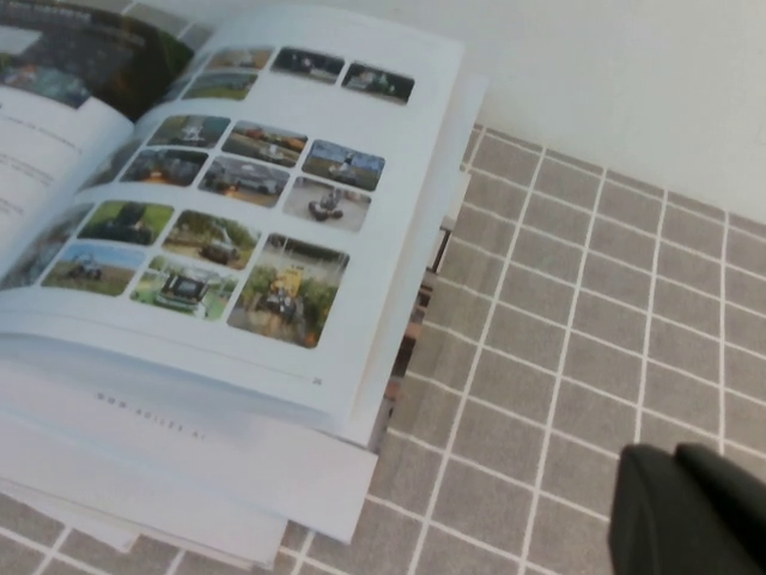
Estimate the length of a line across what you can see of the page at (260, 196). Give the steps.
Physical span ~ 16.6 cm
Edges: (117, 152), (403, 240)
Span in pixels = sqrt((403 - 117)**2 + (240 - 152)**2) = 299 px
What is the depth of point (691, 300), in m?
0.485
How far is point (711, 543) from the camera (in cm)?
8.5
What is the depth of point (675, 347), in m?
0.456
